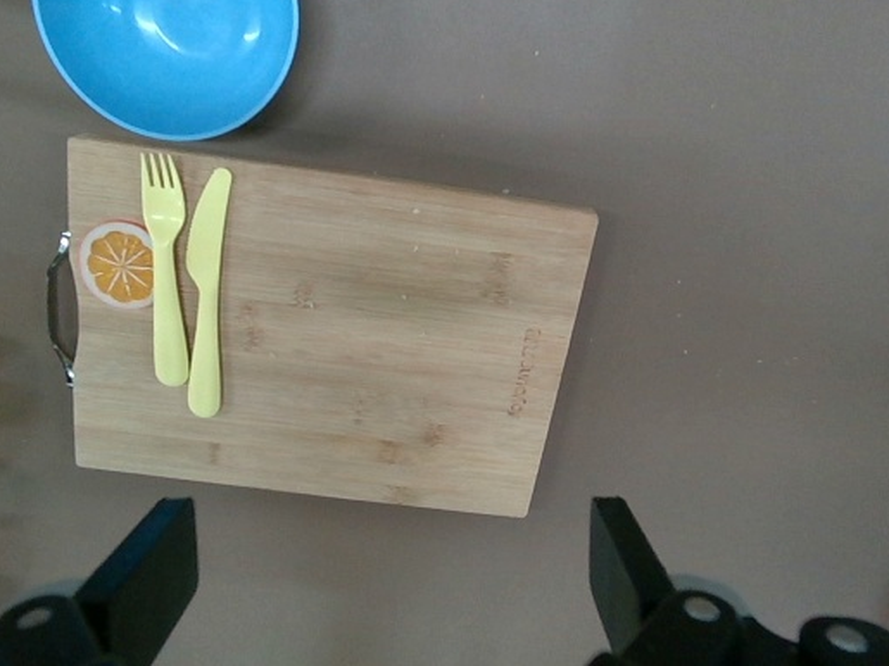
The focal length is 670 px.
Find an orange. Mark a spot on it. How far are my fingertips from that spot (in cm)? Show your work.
Where the fingertips would meet: at (395, 512), depth ~ 16.4 cm
Orange: at (114, 252), depth ~ 41.7 cm
Ahead = object depth - fingertip depth = 41.7 - 16.4 = 25.3 cm
Right of the fingertips ~ -19.1 cm
Down from the fingertips ~ -6.6 cm
Straight-line distance = sqrt(ahead**2 + right**2 + down**2) = sqrt(25.3**2 + (-19.1)**2 + (-6.6)**2) = 32.4 cm
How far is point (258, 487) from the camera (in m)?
0.494
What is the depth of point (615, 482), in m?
0.503
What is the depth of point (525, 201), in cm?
42.2
